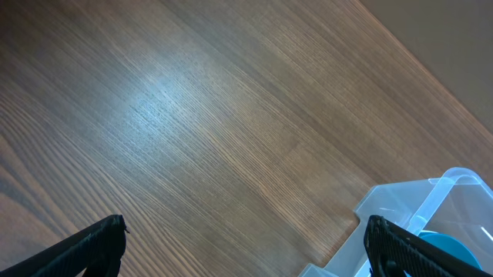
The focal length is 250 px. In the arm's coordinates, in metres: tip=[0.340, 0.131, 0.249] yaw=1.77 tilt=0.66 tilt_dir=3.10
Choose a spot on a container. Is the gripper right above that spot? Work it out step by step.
Container: pixel (444, 215)
Spot straight below the gripper: (211, 196)
Offset right in the picture ≈ 0.315 m
Offset up in the picture ≈ -0.024 m
Picture right, in the arm's axes = (cos(yaw), sin(yaw)) = (cos(1.77), sin(1.77)) = (-0.198, 0.980)
Picture up, in the arm's axes = (-sin(yaw), cos(yaw)) = (-0.980, -0.198)
Move = offset right × picture right + offset up × picture up = 0.315 × (-0.198, 0.980) + (-0.024) × (-0.980, -0.198) = (-0.039, 0.313) m
Goal = tip + move = (0.340, 0.131) + (-0.039, 0.313) = (0.301, 0.444) m
Distance to move = √((-0.039)² + 0.313²) = 0.315 m
Lined up (within 0.02 m)? 0.315 ≥ 0.02, so no
